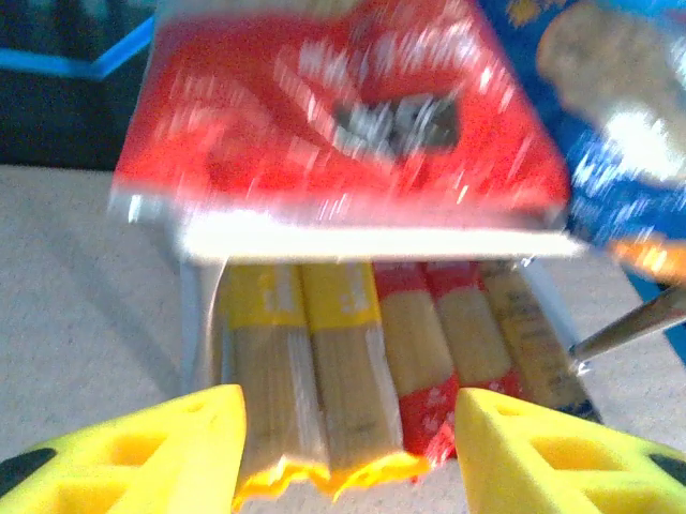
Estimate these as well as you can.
[request] Pick the farther one: point (230, 28) or point (18, 125). Answer in a sentence.
[reply] Point (18, 125), it's more distant.
[request] So how far away from us is point (112, 82) in this picture? Measure in cm. Tell me briefly.
[reply] Depth: 47.0 centimetres.
[request] Report the depth difference of point (225, 345) with respect to point (507, 168). Measure in cm. Answer in a sentence.
[reply] The gap is 23.2 centimetres.
